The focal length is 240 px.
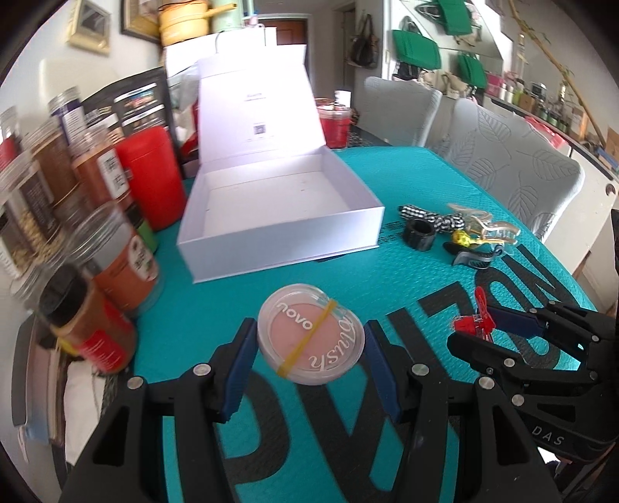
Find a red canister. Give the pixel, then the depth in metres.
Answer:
[151, 178], 0.266 metres

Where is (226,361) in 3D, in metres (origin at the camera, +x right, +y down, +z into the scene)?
(-0.032, 0.039, 0.083)

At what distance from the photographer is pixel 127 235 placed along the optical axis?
0.186 metres

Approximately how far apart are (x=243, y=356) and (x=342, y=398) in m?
0.116

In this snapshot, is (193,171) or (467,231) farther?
(193,171)

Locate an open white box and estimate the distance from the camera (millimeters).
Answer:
(279, 205), 346 millimeters

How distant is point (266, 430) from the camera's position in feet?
0.479

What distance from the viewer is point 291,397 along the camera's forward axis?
0.547ft

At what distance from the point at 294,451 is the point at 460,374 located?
0.158 m

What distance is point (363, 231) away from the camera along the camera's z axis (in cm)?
26.1

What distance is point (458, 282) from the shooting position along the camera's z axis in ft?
0.792

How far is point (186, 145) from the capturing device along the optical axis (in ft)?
1.341

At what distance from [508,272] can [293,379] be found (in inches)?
13.03

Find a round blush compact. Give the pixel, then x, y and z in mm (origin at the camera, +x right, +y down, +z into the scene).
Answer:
(312,339), at (2, 37, 108)

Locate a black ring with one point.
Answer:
[420, 234]

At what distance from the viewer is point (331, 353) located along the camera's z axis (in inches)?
4.16

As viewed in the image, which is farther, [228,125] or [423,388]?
[228,125]

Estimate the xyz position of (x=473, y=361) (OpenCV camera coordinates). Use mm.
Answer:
(98, 59, 106)

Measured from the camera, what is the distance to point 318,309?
0.391 feet

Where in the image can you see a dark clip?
(472, 257)

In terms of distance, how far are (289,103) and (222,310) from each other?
15.16 inches
